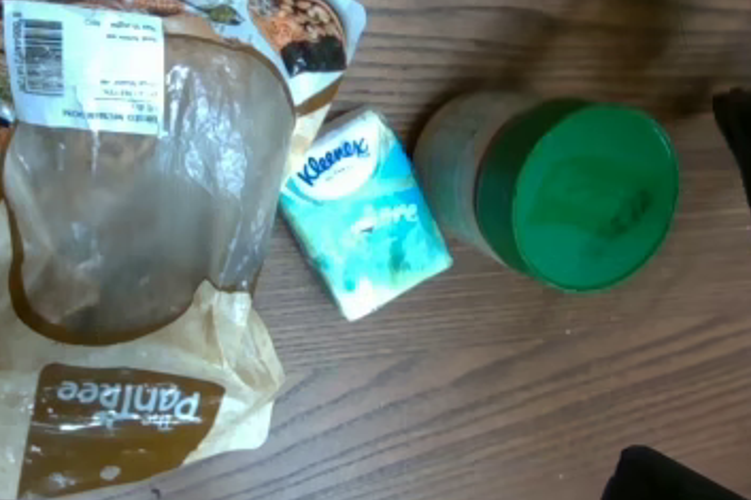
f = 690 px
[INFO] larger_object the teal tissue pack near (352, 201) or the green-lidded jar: green-lidded jar
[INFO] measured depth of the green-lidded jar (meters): 0.230
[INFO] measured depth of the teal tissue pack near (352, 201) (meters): 0.275
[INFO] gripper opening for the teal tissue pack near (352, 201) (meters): 0.051
